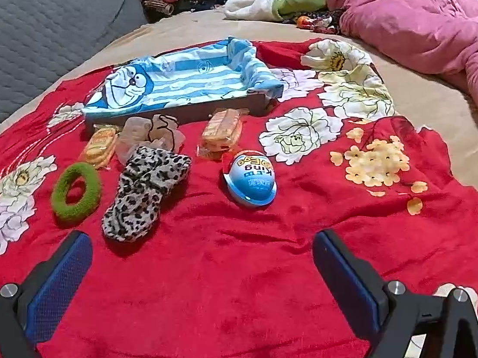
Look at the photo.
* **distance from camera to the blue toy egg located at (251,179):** 23.3 cm
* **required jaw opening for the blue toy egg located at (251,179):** 4.7 cm
